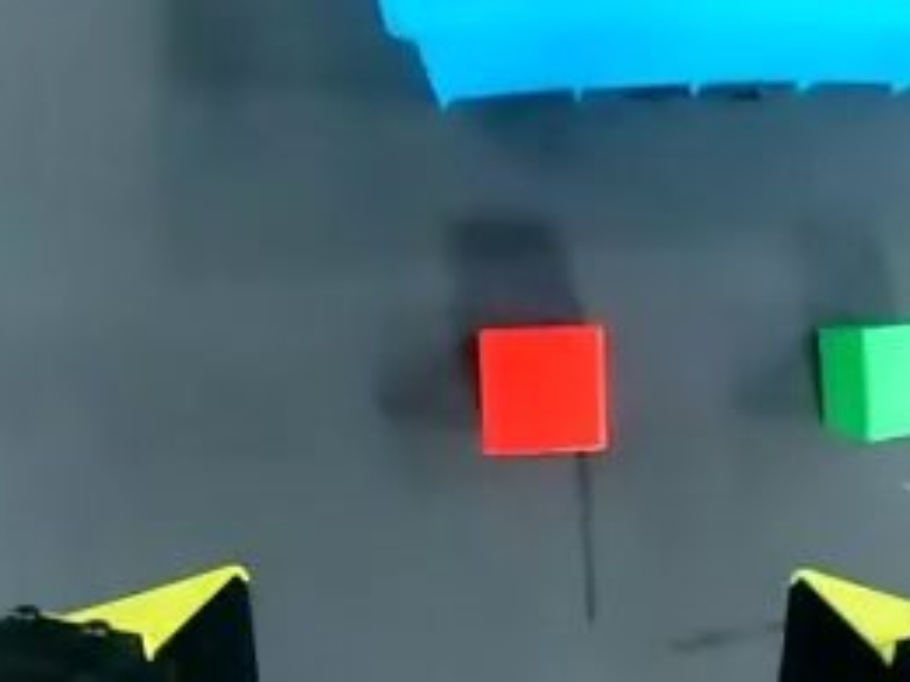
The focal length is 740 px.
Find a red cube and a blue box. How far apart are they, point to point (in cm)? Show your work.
Red cube: at (540, 389), depth ~ 17.1 cm
Blue box: at (764, 54), depth ~ 17.0 cm
Offset in the image plane ~ 10.0 cm
Depth offset = 17.1 - 17.0 = 0.1 cm
Total distance = sqrt(offset in the image plane**2 + depth offset**2) = sqrt(10.0**2 + 0.1**2) = 10.0 cm
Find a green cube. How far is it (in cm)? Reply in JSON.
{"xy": [887, 379], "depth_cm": 17.2}
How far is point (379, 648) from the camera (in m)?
0.195
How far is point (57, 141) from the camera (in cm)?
19.9
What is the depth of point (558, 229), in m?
0.201
